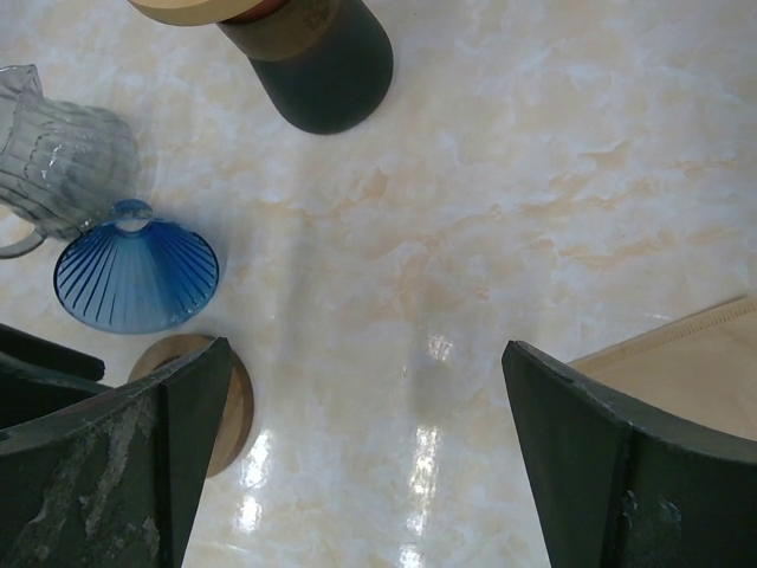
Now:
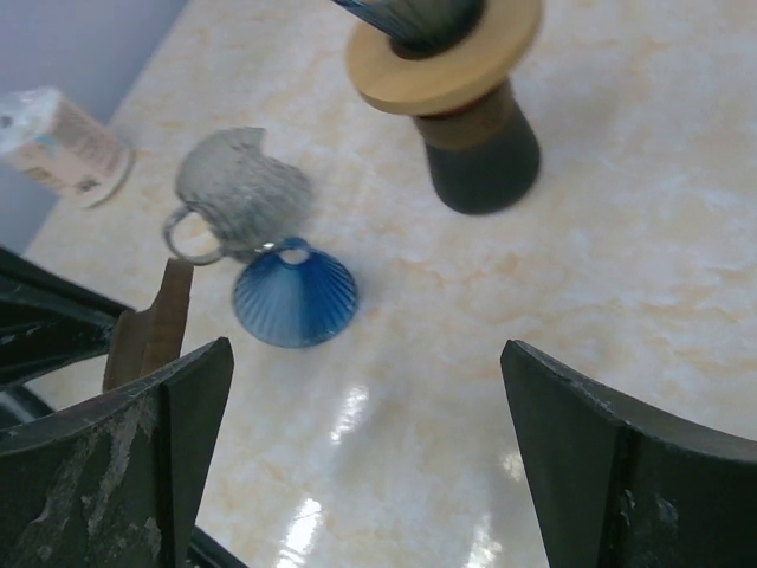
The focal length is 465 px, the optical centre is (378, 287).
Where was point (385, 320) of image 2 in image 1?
[256, 276]
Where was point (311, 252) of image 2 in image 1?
[151, 214]
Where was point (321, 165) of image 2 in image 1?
[139, 99]
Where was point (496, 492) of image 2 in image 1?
[408, 436]
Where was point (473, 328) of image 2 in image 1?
[353, 266]
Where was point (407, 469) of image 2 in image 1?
[315, 433]
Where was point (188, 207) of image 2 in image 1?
out of view
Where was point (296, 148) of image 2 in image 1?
[103, 82]
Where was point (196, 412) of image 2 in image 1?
on the gripper
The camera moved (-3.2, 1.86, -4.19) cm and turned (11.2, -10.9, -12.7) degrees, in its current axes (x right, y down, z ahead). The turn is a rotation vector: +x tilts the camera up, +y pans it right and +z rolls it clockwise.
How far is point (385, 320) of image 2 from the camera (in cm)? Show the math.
Same point in image 1: (256, 276)
Lens distortion: small
Corrected for the turn = (256, 276) rotated by (-11.2, 10.9, 12.7) degrees = (341, 350)
Parallax in x = 341 − 385 = -44 px
Pixels from centre = 341 − 378 = -37 px
Depth = (focal length × move right − pixels from centre × move ahead) ÷ parallax = (465 × (-3.2) − (-37) × (-4.19)) ÷ (-44) = (-1488 − 155.03) ÷ (-44) = -1643.03 ÷ (-44) = 37.3 cm
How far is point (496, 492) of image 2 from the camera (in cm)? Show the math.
Same point in image 1: (408, 436)
Lens distortion: small
Corrected for the turn = (408, 436) rotated by (-11.2, 10.9, 12.7) degrees = (457, 563)
Parallax in y = 563 − 492 = 71 px
Pixels from centre = 563 − 287 = 276 px
Depth = (focal length × move down − pixels from centre × move ahead) ÷ parallax = (465 × 1.86 − 276 × (-4.19)) ÷ 71 = (864.9 − (-1156.44)) ÷ 71 = 2021.34 ÷ 71 = 28.5 cm
